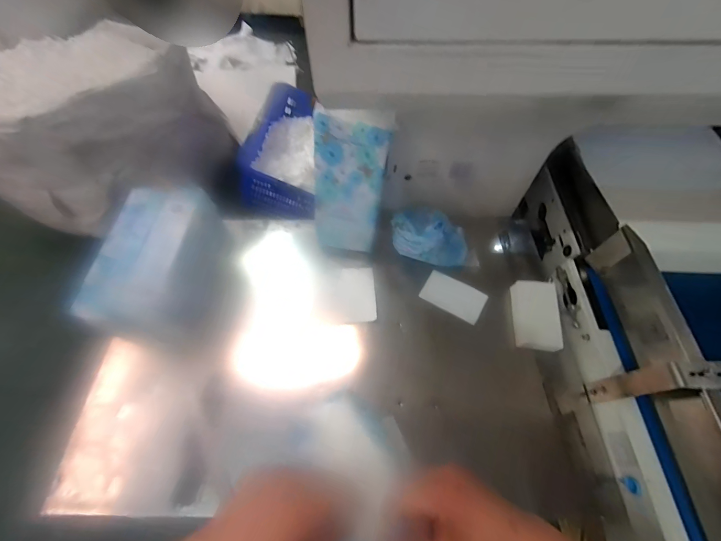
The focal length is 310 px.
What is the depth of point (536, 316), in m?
0.699
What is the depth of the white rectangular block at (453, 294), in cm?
80.5
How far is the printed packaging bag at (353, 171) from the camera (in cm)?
70.7
